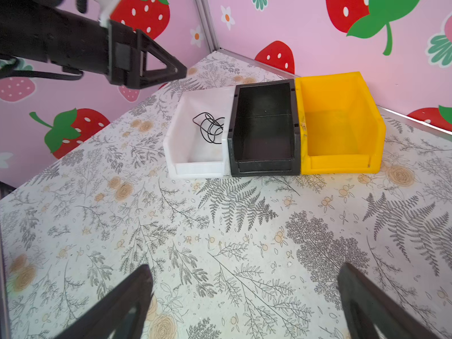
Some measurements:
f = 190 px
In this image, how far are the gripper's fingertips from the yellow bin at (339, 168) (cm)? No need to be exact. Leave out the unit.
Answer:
27
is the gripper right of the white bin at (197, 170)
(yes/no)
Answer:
Yes
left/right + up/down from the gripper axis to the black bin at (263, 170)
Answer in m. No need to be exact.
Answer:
right: 0.04, down: 0.07
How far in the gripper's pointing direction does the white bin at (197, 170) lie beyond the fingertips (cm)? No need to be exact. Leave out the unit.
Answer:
25
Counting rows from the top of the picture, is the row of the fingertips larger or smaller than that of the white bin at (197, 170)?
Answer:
Larger
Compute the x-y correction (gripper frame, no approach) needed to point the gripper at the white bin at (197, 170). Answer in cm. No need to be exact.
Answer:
left: 8, down: 8
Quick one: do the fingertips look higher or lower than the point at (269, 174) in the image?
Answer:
Lower
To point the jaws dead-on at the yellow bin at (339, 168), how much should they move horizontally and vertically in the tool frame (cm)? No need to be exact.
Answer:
right: 16, down: 6
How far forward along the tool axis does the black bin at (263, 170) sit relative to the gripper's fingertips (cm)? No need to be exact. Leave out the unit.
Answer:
23
